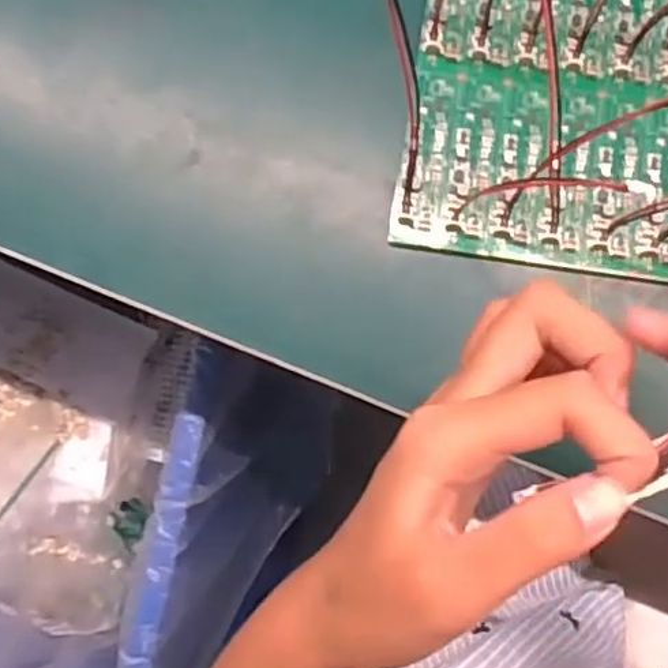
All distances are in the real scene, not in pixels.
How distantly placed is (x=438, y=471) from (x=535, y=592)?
0.291 meters

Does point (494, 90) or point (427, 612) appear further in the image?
point (494, 90)

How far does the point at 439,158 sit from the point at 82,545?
18.80 inches

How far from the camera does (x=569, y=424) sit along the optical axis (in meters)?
0.194

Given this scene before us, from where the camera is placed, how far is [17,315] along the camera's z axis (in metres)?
0.702

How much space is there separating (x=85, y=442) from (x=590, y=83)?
0.500 meters

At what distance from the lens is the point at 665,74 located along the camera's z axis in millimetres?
345

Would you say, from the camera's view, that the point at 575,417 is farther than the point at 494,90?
No

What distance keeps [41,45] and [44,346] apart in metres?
0.354

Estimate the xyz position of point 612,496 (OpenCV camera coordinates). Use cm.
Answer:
(6.9, 4.0, 18.9)

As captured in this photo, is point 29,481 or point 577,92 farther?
point 29,481

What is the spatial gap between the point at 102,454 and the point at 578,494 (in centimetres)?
53.8

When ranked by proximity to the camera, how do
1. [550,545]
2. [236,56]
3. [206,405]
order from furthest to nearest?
[206,405] > [236,56] > [550,545]

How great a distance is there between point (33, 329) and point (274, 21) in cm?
41.4

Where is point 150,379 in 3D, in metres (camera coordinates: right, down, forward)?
(-0.156, 0.039, 0.687)

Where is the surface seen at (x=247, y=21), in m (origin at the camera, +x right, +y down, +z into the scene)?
(-0.043, -0.157, 0.391)

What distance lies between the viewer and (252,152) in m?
0.386

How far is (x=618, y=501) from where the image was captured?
18.9cm

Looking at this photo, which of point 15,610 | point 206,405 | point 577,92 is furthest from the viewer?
point 15,610

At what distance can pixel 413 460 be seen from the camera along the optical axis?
20.6 cm

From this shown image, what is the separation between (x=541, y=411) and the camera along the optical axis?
0.196m

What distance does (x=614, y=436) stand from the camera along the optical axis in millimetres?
192

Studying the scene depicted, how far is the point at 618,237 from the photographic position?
13.48 inches
